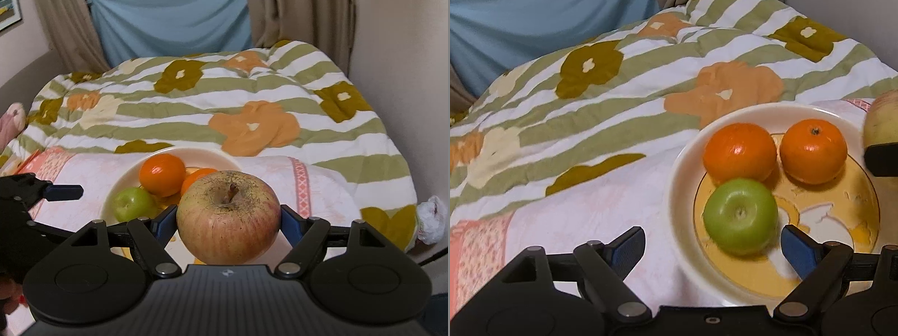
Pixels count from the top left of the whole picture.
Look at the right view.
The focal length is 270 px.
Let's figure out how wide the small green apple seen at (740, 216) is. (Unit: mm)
About 53mm
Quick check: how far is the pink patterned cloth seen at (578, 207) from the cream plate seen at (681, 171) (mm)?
About 124mm
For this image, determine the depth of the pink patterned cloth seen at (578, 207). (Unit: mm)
About 261mm
